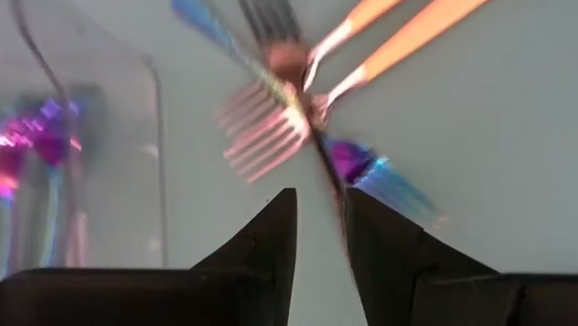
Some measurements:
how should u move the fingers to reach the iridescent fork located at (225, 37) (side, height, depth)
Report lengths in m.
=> It needs 0.049 meters to the left, 0.046 meters up and 0.119 meters forward.
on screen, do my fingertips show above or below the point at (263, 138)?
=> The fingertips appear below the point at (263, 138) in the picture.
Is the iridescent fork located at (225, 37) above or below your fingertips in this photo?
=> In the photo, the iridescent fork located at (225, 37) is above the fingertips.
